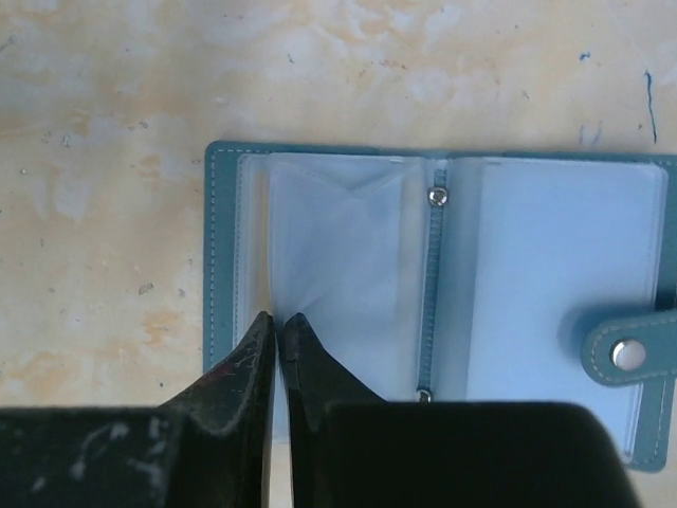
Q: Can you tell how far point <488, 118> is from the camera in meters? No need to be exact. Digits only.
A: 0.16
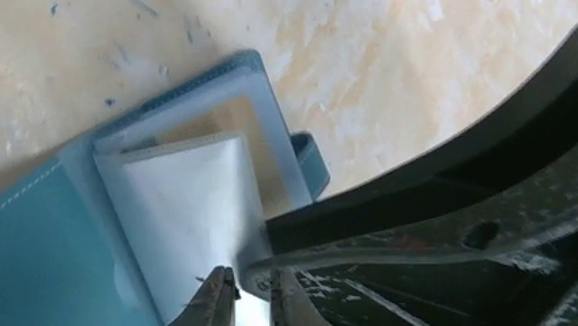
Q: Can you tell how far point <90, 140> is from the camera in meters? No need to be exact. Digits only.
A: 0.20
